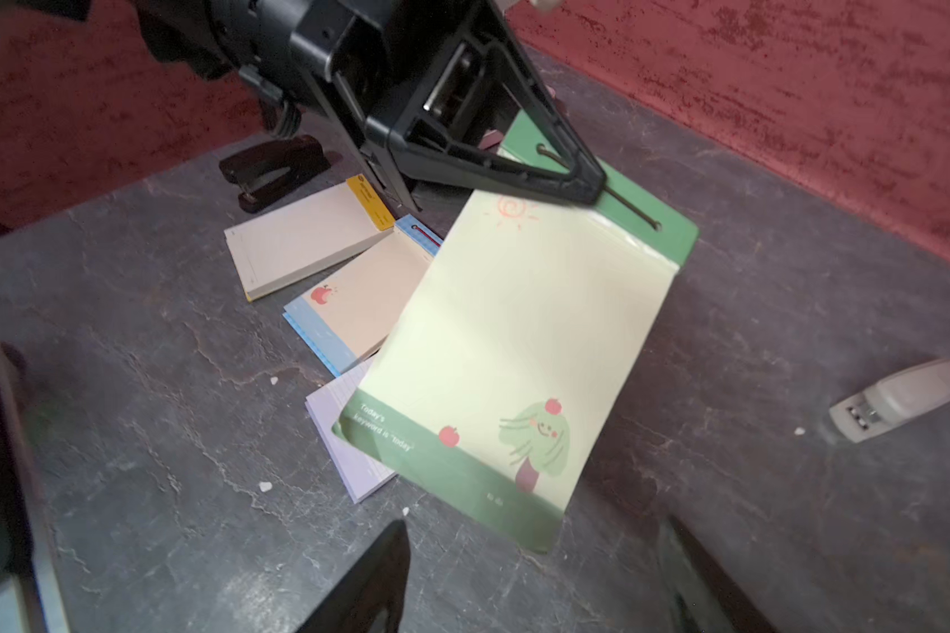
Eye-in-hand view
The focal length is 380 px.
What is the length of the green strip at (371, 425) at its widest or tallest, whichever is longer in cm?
9.0 cm

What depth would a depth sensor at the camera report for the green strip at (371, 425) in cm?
13.7 cm

